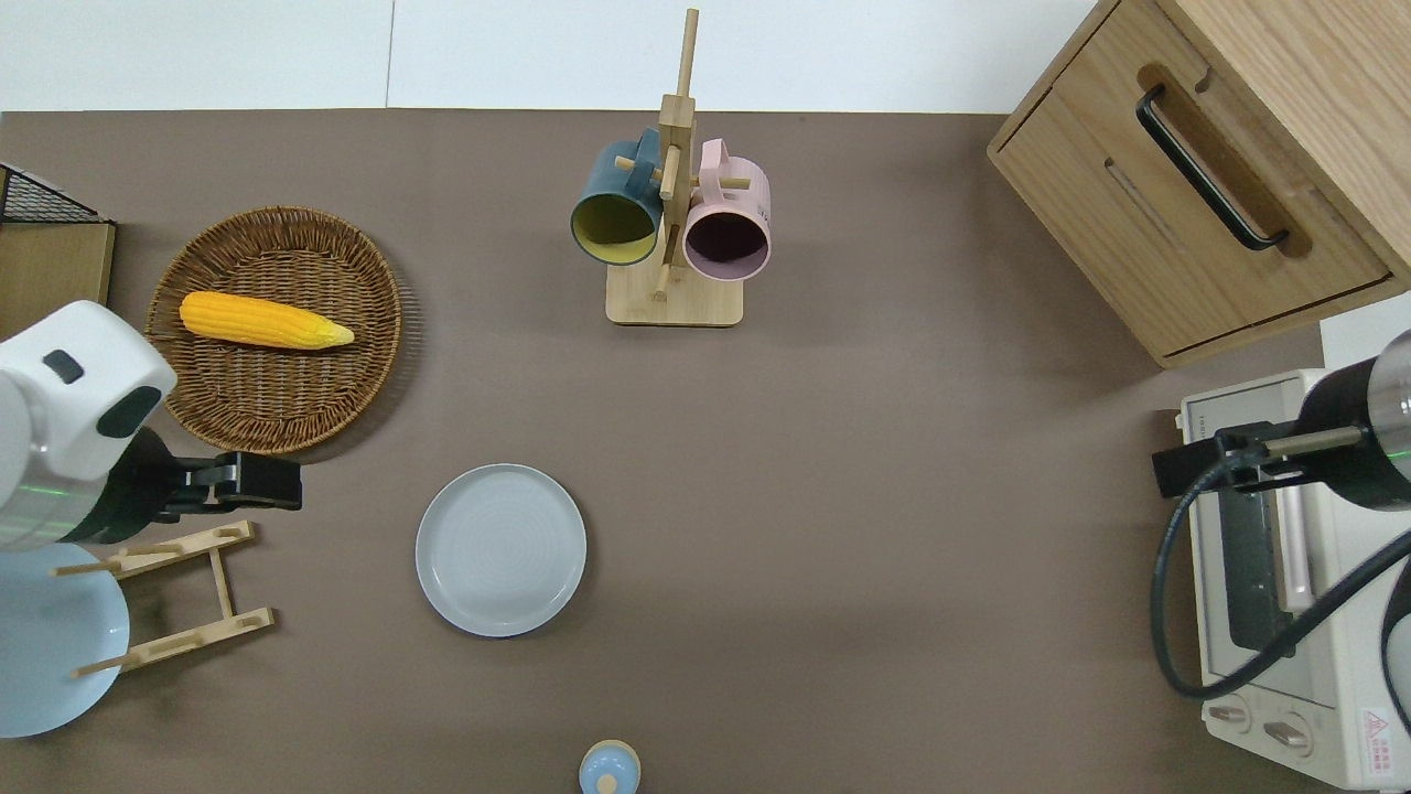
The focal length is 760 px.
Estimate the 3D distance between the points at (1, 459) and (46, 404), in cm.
3.6
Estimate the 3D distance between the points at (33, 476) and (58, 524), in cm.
3.8
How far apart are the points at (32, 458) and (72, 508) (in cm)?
3.9
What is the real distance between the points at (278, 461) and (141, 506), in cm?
8.0
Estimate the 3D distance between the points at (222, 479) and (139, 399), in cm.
9.0
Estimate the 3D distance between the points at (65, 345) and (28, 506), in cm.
7.9
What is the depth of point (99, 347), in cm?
37.7
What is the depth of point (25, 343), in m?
0.373
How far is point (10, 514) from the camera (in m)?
0.346
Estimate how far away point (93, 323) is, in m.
0.383
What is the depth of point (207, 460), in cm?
48.5
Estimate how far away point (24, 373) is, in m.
0.365
